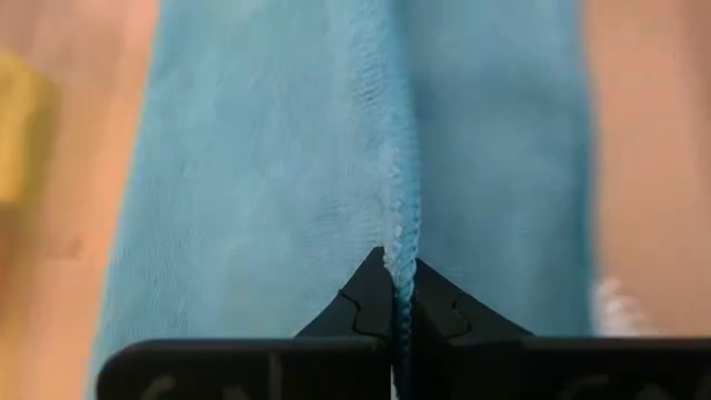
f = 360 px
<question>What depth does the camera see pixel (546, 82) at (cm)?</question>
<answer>13.3</answer>
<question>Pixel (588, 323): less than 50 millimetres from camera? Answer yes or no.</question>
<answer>No.</answer>
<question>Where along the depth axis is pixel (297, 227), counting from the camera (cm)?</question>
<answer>14.6</answer>
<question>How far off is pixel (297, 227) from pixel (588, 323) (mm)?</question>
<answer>107</answer>
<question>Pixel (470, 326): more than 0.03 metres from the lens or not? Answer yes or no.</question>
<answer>Yes.</answer>
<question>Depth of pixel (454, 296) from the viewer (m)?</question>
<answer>0.073</answer>
